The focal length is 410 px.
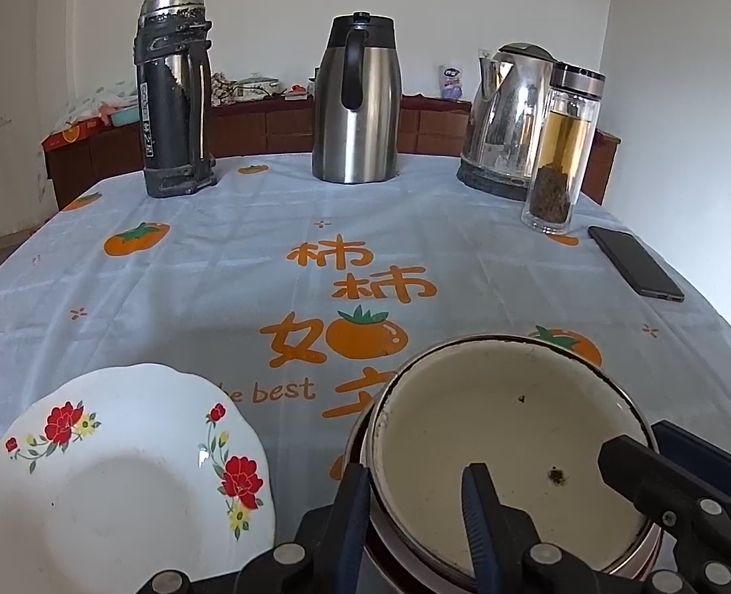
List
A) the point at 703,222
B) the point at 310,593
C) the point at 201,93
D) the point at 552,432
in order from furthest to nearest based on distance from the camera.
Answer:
the point at 703,222
the point at 201,93
the point at 552,432
the point at 310,593

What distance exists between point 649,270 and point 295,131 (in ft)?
6.682

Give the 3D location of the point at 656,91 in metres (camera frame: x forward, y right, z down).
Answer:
(1.605, 1.486, -1.216)

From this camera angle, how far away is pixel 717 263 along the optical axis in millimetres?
1280

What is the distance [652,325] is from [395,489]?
1.071 feet

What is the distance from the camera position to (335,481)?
0.622 ft

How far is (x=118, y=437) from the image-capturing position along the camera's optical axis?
182 mm

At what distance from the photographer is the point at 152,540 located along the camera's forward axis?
147mm

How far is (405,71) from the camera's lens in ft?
7.512

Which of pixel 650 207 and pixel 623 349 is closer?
pixel 623 349

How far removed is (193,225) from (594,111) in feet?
1.617

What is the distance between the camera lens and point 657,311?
0.340 meters

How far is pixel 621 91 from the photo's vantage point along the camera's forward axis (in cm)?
193.2

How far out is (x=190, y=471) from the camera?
0.552 feet

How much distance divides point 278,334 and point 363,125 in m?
0.376

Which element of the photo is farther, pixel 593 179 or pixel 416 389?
pixel 593 179

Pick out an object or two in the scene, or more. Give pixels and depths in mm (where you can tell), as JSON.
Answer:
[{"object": "orange-printed cloth", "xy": [209, 285], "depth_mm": 349}, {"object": "red-rimmed dish", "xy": [409, 585], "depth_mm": 100}, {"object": "kettle", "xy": [505, 118], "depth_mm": 549}, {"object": "steel jug", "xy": [355, 101], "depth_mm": 500}, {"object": "glass tea bottle", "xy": [562, 151]}, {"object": "dark thermos", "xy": [172, 98], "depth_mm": 500}]

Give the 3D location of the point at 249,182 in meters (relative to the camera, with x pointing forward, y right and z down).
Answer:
(0.603, -0.181, -0.181)
